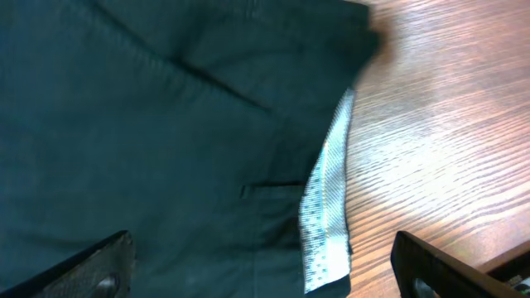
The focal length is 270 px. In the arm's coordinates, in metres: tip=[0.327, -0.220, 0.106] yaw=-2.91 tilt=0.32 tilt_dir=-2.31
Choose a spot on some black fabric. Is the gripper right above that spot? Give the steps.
Black fabric: at (166, 124)
Where the gripper would land: (223, 153)
Offset right in the picture ≈ -0.039 m
Offset up in the picture ≈ 0.023 m
Picture right, in the arm's axes = (cos(yaw), sin(yaw)) = (cos(-2.91), sin(-2.91)) = (-0.973, -0.230)
Picture up, in the arm's axes = (-sin(yaw), cos(yaw)) = (0.230, -0.973)
Move = offset right × picture right + offset up × picture up = -0.039 × (-0.973, -0.230) + 0.023 × (0.230, -0.973) = (0.043, -0.013) m
Goal = tip + move = (0.327, -0.220) + (0.043, -0.013) = (0.370, -0.233) m
Distance to move = √(0.043² + (-0.013)²) = 0.045 m
Lined up (within 0.02 m)? 0.045 ≥ 0.02, so no
